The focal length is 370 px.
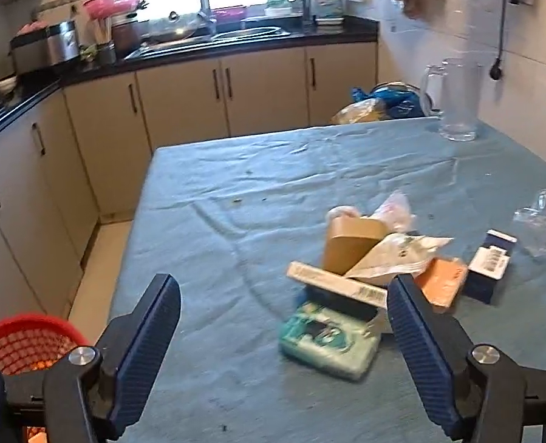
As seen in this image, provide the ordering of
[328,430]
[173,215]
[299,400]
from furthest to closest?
1. [173,215]
2. [299,400]
3. [328,430]

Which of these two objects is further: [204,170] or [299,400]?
[204,170]

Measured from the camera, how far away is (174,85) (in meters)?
1.465

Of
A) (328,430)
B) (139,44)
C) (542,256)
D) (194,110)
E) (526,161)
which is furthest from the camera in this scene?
(139,44)

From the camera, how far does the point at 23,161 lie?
41.75 inches

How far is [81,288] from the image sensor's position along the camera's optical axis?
4.612 feet

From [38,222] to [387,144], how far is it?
1.161 metres

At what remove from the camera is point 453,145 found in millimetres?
627

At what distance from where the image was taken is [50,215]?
124.0cm

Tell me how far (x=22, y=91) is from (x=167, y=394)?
1506 mm

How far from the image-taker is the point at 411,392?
0.852 feet

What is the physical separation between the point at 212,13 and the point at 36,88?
3.177 ft

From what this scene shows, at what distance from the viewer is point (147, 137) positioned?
157.1 centimetres

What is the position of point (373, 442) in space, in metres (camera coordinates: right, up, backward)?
(0.070, -0.162, -0.228)

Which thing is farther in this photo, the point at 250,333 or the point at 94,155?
the point at 94,155

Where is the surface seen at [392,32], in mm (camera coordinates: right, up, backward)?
(483, 758, -1317)

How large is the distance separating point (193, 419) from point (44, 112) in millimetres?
1385

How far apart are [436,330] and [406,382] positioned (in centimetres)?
21.9

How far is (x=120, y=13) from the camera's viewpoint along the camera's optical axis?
1520 millimetres

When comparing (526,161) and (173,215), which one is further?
(526,161)

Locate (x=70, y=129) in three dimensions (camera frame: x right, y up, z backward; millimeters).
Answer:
(-912, 388, -1456)

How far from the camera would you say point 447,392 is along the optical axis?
0.070 meters

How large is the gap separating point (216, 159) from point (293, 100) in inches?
40.88
